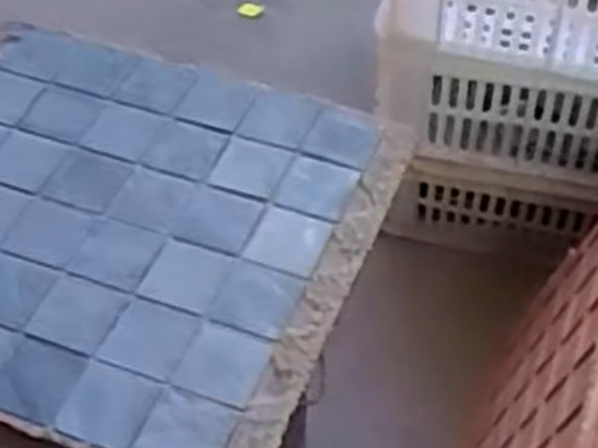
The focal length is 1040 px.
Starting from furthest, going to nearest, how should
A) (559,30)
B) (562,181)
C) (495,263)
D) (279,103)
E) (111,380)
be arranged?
(495,263) → (562,181) → (559,30) → (279,103) → (111,380)

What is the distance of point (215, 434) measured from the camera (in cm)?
62.7

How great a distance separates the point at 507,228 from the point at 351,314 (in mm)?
193

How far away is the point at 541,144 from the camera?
1.00m

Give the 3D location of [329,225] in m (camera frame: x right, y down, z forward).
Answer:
(0.022, 0.001, 0.726)

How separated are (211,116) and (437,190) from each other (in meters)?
0.38

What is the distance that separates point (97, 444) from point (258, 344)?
0.384ft

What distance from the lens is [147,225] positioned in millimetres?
721

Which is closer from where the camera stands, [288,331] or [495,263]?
[288,331]

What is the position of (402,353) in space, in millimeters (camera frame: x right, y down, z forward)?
(107, 134, 1072)

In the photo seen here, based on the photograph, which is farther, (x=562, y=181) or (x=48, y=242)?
(x=562, y=181)

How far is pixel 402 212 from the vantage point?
3.744 feet

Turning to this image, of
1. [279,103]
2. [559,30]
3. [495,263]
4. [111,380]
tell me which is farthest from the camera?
[495,263]

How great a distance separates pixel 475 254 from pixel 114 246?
1.780ft

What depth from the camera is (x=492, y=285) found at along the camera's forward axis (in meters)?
1.13

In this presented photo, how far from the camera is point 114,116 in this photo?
776mm

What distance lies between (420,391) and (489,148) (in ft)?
0.83

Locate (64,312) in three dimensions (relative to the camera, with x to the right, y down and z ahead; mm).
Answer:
(-153, 57, 682)

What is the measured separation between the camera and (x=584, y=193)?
1.03 meters

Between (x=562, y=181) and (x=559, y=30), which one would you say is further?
(x=562, y=181)

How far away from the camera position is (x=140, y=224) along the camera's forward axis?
0.72m

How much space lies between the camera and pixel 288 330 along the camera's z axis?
26.63 inches

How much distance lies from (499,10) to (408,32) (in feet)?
0.26
